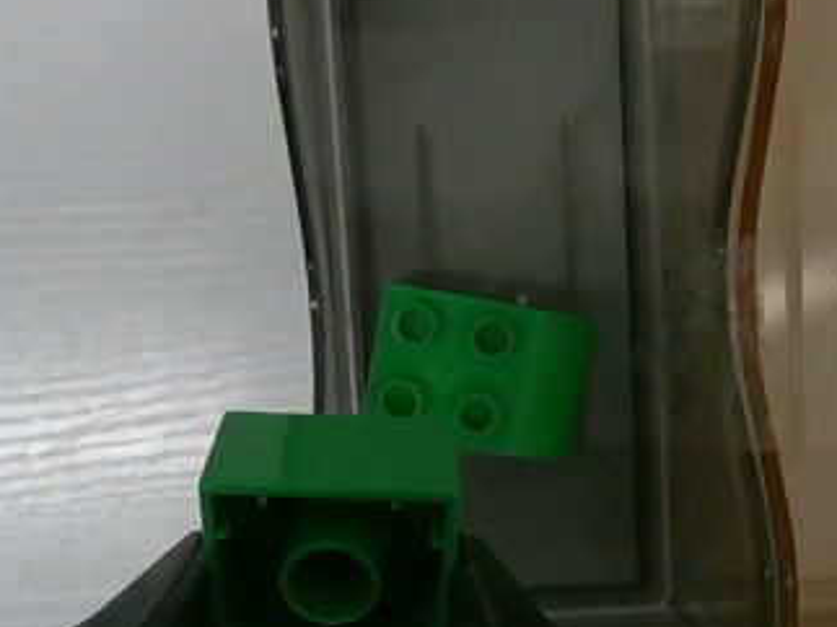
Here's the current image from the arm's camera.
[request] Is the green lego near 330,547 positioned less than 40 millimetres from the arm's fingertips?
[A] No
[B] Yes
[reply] [B]
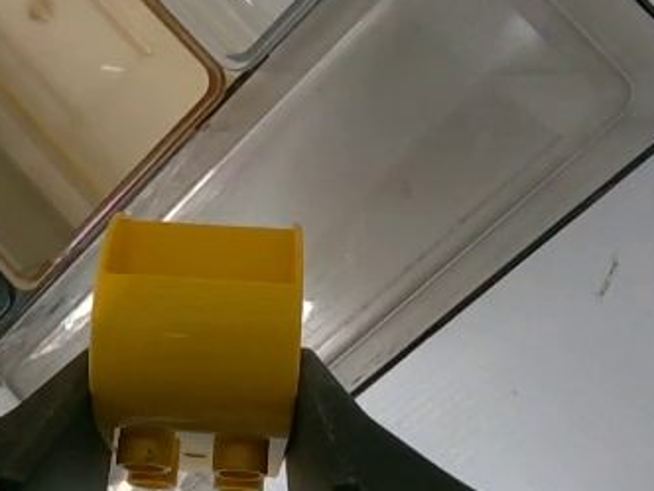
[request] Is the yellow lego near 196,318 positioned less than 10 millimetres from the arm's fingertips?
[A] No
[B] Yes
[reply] [A]
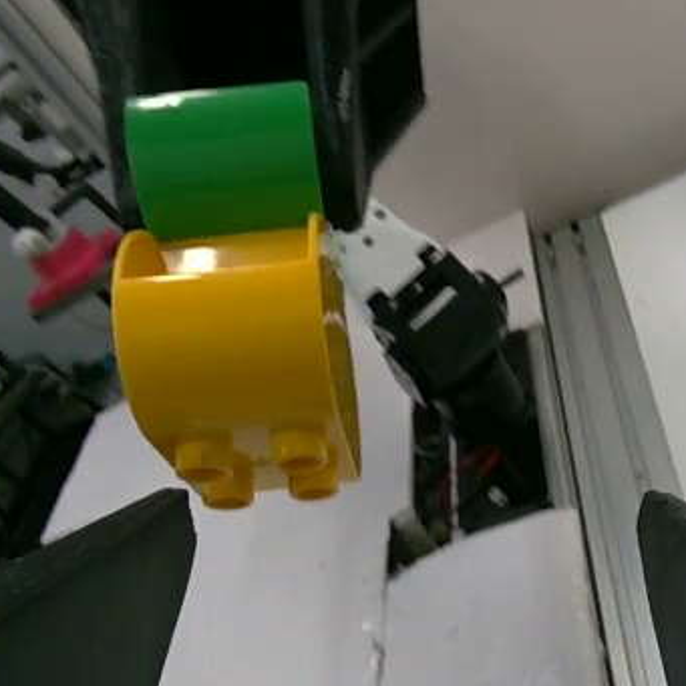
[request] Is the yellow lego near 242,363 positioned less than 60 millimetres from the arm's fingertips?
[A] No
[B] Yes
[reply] [B]
